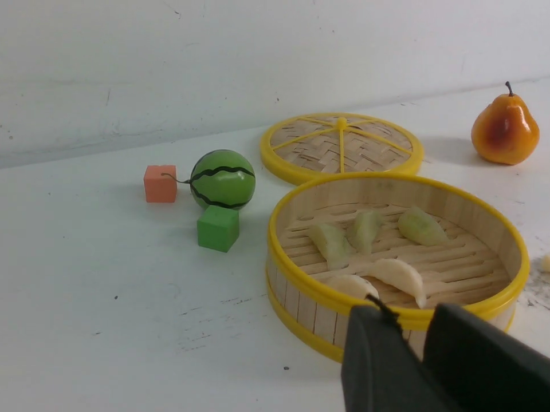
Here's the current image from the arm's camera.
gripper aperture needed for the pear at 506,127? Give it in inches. about 3.1 inches
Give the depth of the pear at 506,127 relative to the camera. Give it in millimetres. about 657 millimetres
